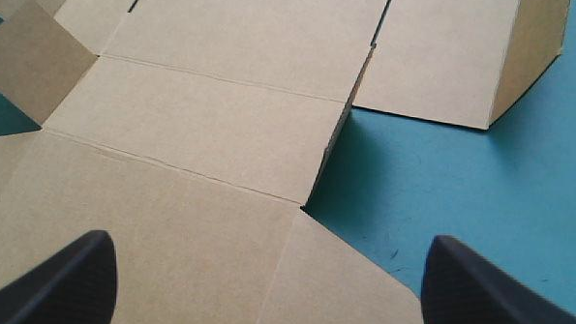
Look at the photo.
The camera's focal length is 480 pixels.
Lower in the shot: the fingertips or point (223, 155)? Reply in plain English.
The fingertips are lower in the shot.

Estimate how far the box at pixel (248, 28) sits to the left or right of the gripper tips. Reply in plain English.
Relative to the jaws, the side-to-side position of the box at pixel (248, 28) is 1.9 centimeters left.

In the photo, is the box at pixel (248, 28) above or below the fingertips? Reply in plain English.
The box at pixel (248, 28) appears above the fingertips in the photo.

